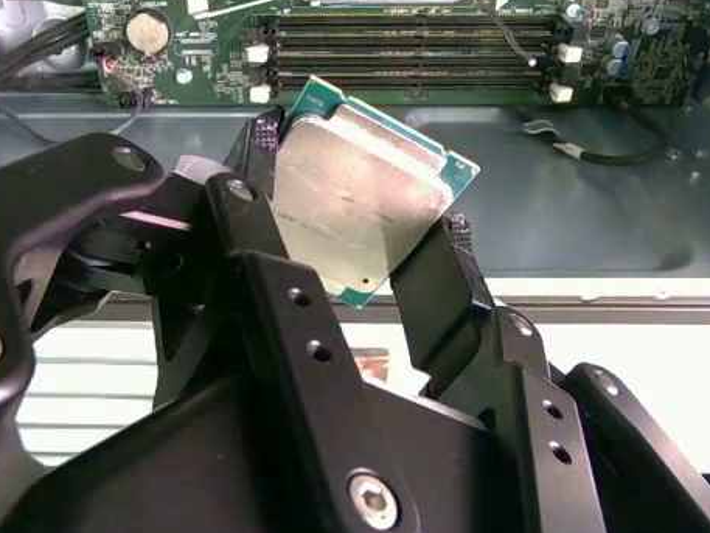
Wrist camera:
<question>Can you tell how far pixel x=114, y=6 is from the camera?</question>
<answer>Approximately 27.8 centimetres.</answer>
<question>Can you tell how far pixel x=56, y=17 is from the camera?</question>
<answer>Approximately 29.6 centimetres.</answer>
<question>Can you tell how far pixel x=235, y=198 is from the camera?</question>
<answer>Approximately 11.0 centimetres.</answer>
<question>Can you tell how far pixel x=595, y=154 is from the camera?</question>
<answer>Approximately 28.6 centimetres.</answer>
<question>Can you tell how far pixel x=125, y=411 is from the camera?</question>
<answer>Approximately 33.3 centimetres.</answer>
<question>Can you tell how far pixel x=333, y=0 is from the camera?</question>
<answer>Approximately 28.1 centimetres.</answer>
